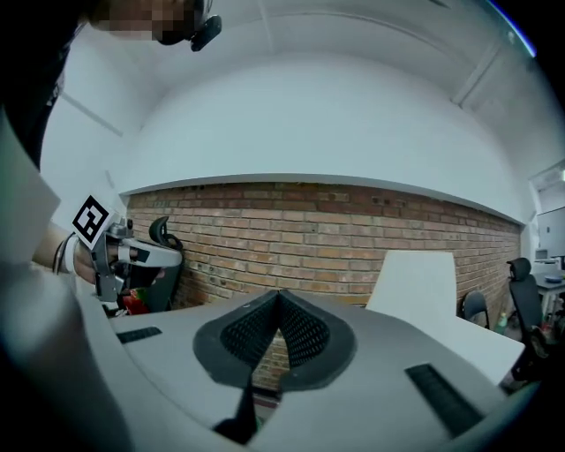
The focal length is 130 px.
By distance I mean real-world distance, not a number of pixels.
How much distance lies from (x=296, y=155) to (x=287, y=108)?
0.39m

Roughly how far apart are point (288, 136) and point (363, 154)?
0.39m

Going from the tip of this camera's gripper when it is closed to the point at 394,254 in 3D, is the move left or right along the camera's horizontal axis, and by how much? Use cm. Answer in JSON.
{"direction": "right", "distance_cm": 23.6}

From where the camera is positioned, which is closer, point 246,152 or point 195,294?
point 246,152

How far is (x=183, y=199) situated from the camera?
34.03 inches

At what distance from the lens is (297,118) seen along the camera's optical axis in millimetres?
645

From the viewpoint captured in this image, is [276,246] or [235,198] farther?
[235,198]

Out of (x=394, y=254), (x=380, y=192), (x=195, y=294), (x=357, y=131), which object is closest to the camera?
(x=394, y=254)

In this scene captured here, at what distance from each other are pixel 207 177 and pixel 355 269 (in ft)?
3.05

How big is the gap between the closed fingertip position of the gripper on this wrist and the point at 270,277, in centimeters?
61.2

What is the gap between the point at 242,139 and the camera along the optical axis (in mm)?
675

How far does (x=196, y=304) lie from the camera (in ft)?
2.36

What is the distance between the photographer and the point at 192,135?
2.528ft

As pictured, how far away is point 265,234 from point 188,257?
558 millimetres

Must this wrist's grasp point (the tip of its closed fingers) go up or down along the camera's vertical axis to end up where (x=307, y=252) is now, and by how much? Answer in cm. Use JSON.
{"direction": "down", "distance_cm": 8.4}

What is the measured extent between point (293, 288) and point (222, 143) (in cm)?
91.5

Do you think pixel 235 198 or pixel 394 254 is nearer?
pixel 394 254

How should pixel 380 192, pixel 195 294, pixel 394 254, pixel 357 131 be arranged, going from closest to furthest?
pixel 394 254 → pixel 357 131 → pixel 380 192 → pixel 195 294

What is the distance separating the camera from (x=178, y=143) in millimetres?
790

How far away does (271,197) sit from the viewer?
74.4 cm

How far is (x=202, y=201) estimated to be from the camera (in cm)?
82.5

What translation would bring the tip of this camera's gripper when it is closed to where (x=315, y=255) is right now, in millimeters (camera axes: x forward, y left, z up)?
(551, -184, -102)

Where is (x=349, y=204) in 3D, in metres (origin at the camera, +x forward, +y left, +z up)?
(0.669, -0.367, 0.110)

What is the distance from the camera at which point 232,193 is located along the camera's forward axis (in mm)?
791

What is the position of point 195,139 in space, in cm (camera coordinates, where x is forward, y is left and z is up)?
(75.5, 59.5, 60.3)

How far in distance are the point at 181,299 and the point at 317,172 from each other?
45.73 inches

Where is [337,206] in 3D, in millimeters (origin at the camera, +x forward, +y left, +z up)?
(677, -303, 100)
